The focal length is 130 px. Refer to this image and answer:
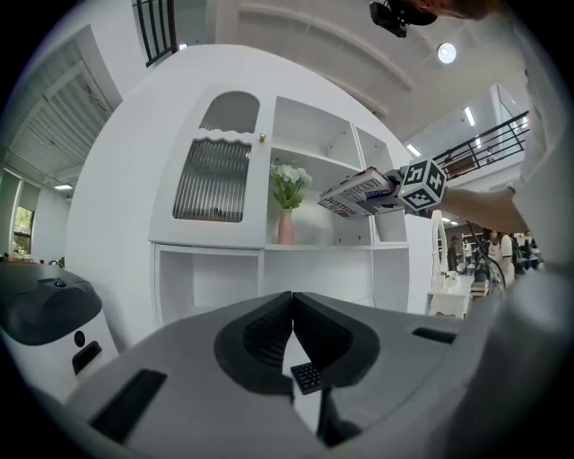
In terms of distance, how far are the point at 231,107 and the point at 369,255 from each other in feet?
3.237

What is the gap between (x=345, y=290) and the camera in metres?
0.658

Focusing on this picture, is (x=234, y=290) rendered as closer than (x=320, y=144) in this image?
Yes

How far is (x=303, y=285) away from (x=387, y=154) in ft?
2.837

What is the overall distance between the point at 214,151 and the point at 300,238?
1.580 ft

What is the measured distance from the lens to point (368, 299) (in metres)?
0.684

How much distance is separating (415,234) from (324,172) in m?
0.669

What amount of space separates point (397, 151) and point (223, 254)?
1.650m

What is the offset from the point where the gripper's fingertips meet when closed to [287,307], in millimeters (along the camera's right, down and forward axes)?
(-9, 7, -16)

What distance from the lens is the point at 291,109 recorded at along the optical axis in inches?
20.07

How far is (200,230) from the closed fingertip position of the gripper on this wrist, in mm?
285

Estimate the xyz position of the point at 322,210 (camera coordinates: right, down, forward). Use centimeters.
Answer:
(17.4, -9.1, 68.9)

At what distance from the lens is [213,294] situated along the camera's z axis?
1.586 ft

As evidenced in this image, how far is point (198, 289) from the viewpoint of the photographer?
0.470 meters

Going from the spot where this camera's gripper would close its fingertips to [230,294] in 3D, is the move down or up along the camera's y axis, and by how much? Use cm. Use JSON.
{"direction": "down", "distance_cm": 22.4}

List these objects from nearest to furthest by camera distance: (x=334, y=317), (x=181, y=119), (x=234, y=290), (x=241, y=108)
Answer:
(x=334, y=317), (x=181, y=119), (x=241, y=108), (x=234, y=290)

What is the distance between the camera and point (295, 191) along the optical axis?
45.8cm

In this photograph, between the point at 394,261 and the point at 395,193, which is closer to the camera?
the point at 395,193

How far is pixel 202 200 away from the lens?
0.304 m

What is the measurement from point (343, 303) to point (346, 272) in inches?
26.96

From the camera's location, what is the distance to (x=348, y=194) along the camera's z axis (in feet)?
1.229

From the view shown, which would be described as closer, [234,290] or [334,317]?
[334,317]

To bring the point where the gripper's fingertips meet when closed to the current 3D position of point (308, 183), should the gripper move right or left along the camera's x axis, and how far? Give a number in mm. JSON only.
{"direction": "right", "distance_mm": 59}

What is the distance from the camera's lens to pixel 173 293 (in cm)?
30.8

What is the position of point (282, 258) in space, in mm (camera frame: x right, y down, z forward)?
(-31, 138, 593)

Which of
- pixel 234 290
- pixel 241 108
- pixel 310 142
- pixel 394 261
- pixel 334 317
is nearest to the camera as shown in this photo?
pixel 334 317

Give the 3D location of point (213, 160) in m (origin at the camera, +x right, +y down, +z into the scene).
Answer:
(-0.208, -0.188, 0.324)
